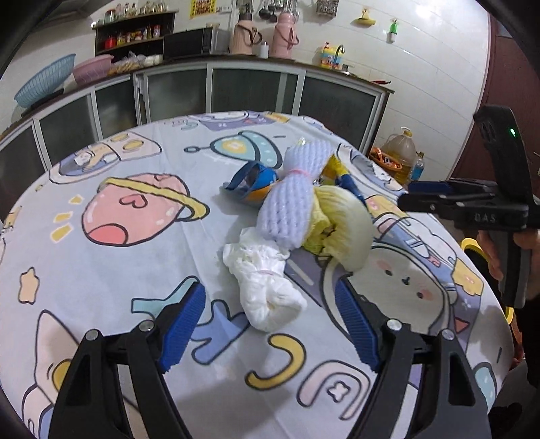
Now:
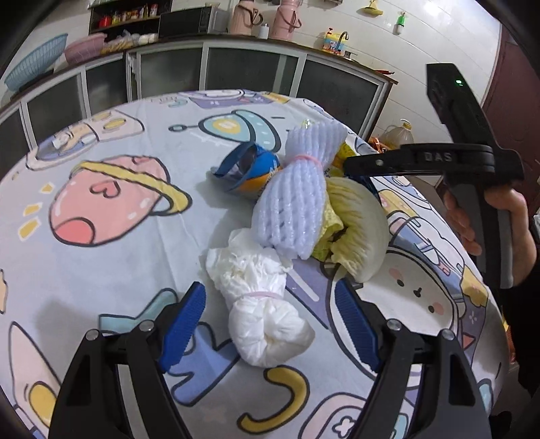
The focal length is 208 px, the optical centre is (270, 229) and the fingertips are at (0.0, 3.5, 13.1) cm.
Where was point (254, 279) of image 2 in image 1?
[259, 261]
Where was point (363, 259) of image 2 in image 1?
[348, 248]
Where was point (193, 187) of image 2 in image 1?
[209, 199]
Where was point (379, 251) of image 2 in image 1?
[364, 244]
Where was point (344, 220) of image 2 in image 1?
[331, 219]
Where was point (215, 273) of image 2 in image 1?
[229, 261]
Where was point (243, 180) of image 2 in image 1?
[250, 191]
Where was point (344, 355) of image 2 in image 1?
[335, 328]
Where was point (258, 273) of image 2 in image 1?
[262, 257]
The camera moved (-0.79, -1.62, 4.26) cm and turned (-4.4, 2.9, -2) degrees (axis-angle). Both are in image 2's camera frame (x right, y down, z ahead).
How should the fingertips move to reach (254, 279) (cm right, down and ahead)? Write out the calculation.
Same point in image 1: (259, 261)
Lens distortion: small
Corrected for the turn = (259, 261) rotated by (4.4, -2.9, 2) degrees = (248, 244)
Parallax in y = 244 − 279 = -35 px
Pixels from centre = 244 − 229 = 15 px
Depth = (focal length × move down − pixels from centre × move ahead) / parallax = (208 × (-1.62) − 15 × 4.26) / (-35) = (-336.96 − 63.9) / (-35) = -400.86 / (-35) = 11.5 cm
Right of the camera = (x − centre x) × depth / focal length = (254 − 270) × 11.5 / 208 = -0.9 cm
Down from the camera = (y − centre y) × depth / focal length = (279 − 229) × 11.5 / 208 = 2.8 cm
From the fingertips = (right, down, depth) − fingertips = (-0.9, 2.8, 11.5) − (0.0, 3.5, 13.1) = (-0.9, -0.7, -1.6) cm
Between the fingers? maybe
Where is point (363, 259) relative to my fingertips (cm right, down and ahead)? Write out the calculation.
Same point in image 1: (348, 248)
Lens distortion: too large to triangulate
Estimated depth ≈ 14.8 cm
Right of the camera ≈ 7.3 cm
Down from the camera ≈ 2.3 cm
From the fingertips = (right, down, depth) − fingertips = (7.3, 2.3, 14.8) − (0.0, 3.5, 13.1) = (7.3, -1.2, 1.7) cm
Between the fingers? no
